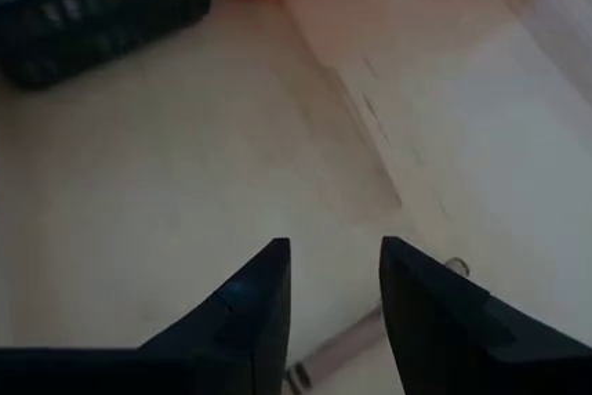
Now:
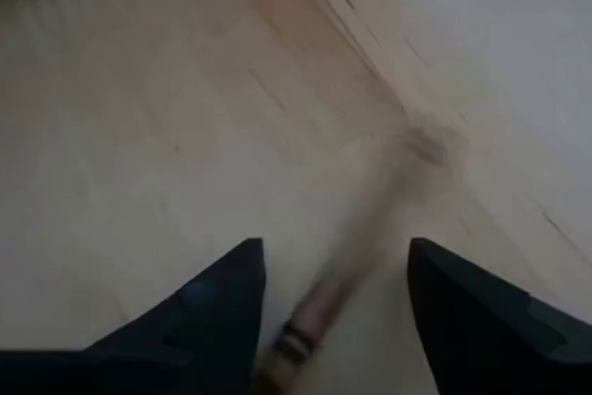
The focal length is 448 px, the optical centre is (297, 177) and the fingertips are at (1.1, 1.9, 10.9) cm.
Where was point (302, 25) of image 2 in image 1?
[332, 121]
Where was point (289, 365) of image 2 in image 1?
[291, 394]
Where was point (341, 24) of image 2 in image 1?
[361, 123]
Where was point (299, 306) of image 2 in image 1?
[309, 356]
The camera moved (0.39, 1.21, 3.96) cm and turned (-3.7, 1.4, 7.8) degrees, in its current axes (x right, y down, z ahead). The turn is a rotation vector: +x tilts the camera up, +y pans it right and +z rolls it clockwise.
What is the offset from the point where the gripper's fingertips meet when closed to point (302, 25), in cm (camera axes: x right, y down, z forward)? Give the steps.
Match in image 1: (332, 121)
Lens distortion: small
With the camera's turn undone = (332, 121) rotated by (3.7, -1.4, -7.8) degrees = (311, 88)
Parallax in y = 88 - 25 = 63 px
Pixels from centre = 88 - 177 = -89 px
Depth = (focal length × move down - pixels from centre × move ahead) / parallax = (448 × 1.21 - (-89) × 3.96) / 63 = (542.08 - (-352.44)) / 63 = 894.52 / 63 = 14.2 cm
Right of the camera = (x - centre x) × depth / focal length = (302 - 297) × 14.2 / 448 = 0.2 cm
Down from the camera = (y - centre y) × depth / focal length = (25 - 177) × 14.2 / 448 = -4.8 cm
From the fingertips = (right, down, depth) - fingertips = (0.2, -4.8, 14.2) - (1.1, 1.9, 10.9) = (-0.9, -6.7, 3.3) cm
Between the fingers? no
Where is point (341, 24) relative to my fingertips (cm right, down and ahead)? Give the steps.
Match in image 1: (361, 123)
Lens distortion: small
With the camera's turn undone = (361, 123) rotated by (3.7, -1.4, -7.8) degrees = (341, 86)
Parallax in y = 86 - 24 = 62 px
Pixels from centre = 86 - 177 = -91 px
Depth = (focal length × move down - pixels from centre × move ahead) / parallax = (448 × 1.21 - (-91) × 3.96) / 62 = (542.08 - (-360.36)) / 62 = 902.44 / 62 = 14.6 cm
Right of the camera = (x - centre x) × depth / focal length = (341 - 297) × 14.6 / 448 = 1.4 cm
Down from the camera = (y - centre y) × depth / focal length = (24 - 177) × 14.6 / 448 = -5.0 cm
From the fingertips = (right, down, depth) - fingertips = (1.4, -5.0, 14.6) - (1.1, 1.9, 10.9) = (0.3, -6.9, 3.7) cm
Between the fingers? no
